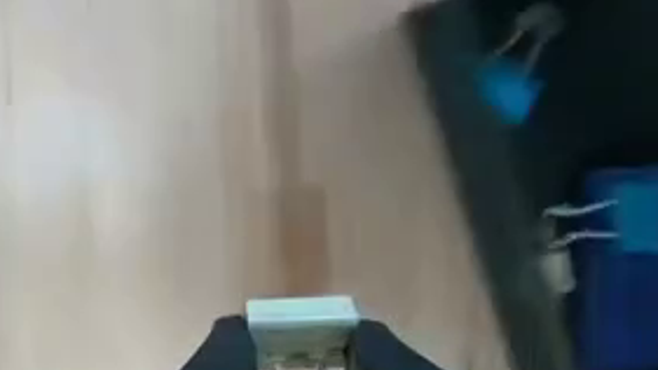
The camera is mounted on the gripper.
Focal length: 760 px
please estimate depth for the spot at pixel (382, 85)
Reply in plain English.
17.5 centimeters, roughly.

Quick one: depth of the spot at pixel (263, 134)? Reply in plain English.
The camera is 17.0 centimeters from the spot at pixel (263, 134).

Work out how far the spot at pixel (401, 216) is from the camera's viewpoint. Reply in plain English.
I'd estimate 17.8 centimeters.

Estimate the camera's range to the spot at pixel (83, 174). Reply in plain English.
Looks like 16.3 centimeters.

